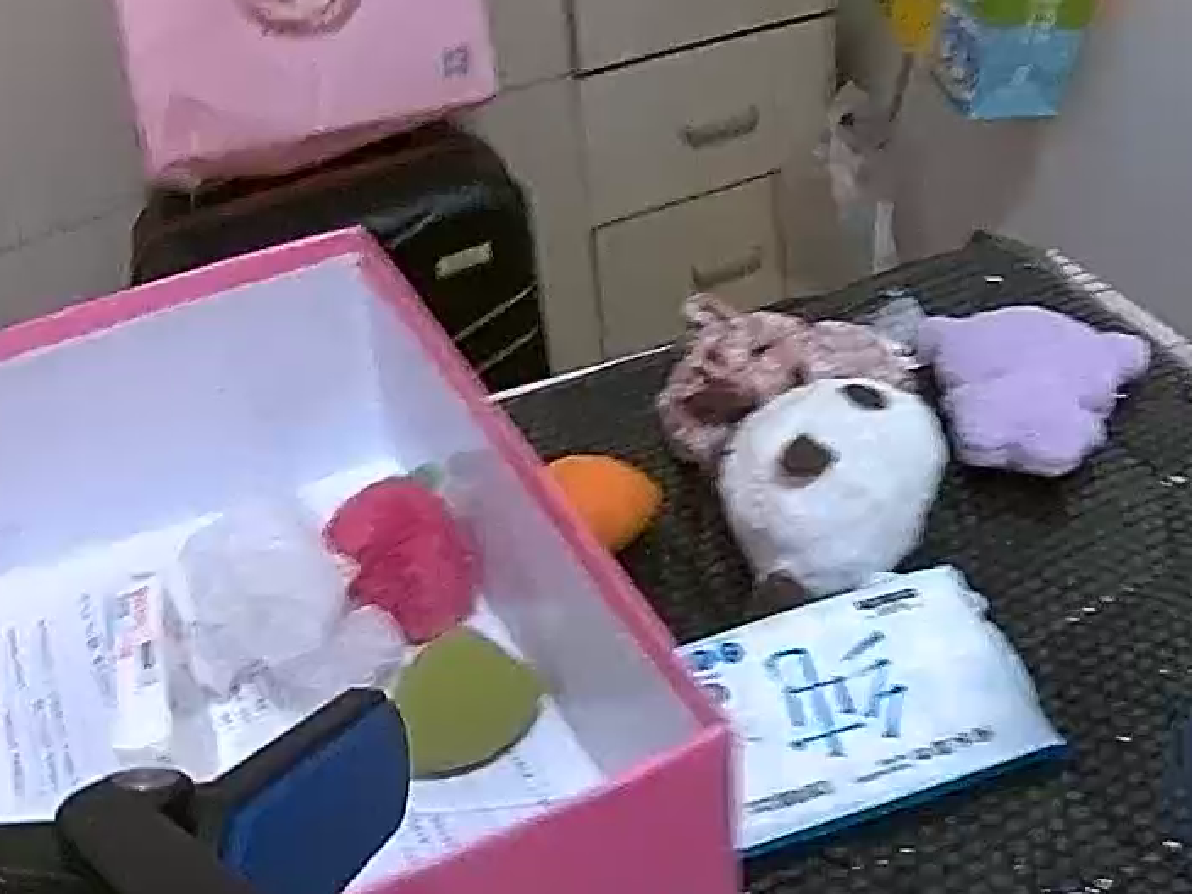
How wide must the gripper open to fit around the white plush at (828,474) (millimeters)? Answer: 85 millimeters
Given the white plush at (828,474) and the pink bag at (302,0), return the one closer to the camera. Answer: the white plush
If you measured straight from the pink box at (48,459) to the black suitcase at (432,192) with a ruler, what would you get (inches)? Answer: 25.5 inches
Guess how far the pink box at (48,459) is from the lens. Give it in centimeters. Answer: 42.7 centimeters
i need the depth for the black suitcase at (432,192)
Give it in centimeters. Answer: 104.2 centimeters
